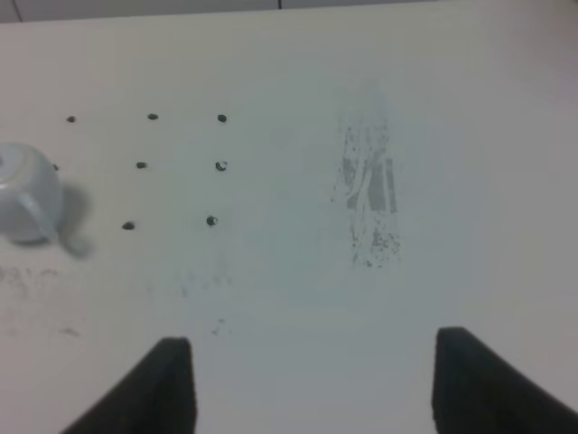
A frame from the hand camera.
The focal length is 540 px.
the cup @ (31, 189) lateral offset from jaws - left 0.20 meters
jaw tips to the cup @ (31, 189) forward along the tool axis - 0.31 meters
